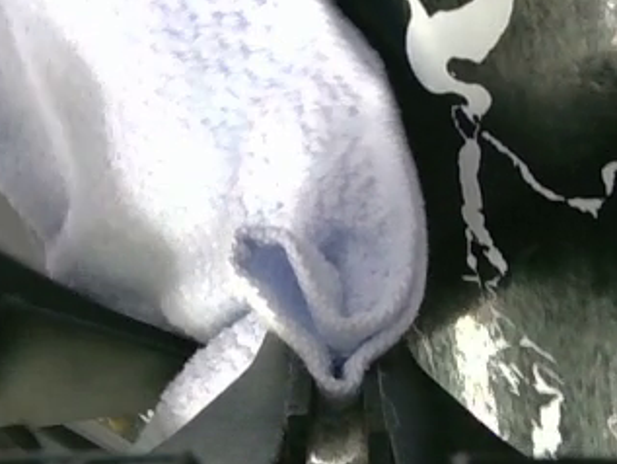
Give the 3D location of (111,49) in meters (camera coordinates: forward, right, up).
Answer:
(0.160, -0.041, 0.038)

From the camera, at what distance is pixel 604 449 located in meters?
0.14

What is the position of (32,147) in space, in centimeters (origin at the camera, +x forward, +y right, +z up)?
(19.9, -7.1, 2.2)

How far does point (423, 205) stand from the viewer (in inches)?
5.22

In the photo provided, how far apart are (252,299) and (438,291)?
4.1cm

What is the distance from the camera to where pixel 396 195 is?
5.16 inches

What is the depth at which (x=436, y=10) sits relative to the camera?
119 millimetres

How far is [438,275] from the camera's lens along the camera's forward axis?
0.489ft

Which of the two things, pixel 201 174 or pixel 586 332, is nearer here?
pixel 586 332

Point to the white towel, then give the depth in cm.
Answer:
(109, 20), 15.7 cm

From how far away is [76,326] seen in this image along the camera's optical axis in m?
0.19

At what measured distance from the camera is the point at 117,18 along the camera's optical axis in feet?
0.51

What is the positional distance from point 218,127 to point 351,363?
0.176 ft

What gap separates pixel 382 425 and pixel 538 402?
6.8 cm

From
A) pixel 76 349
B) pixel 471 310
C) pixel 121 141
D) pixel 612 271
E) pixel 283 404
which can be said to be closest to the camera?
pixel 283 404

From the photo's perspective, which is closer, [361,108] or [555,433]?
[361,108]

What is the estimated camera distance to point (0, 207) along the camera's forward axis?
292 millimetres

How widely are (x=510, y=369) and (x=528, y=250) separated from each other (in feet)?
0.10
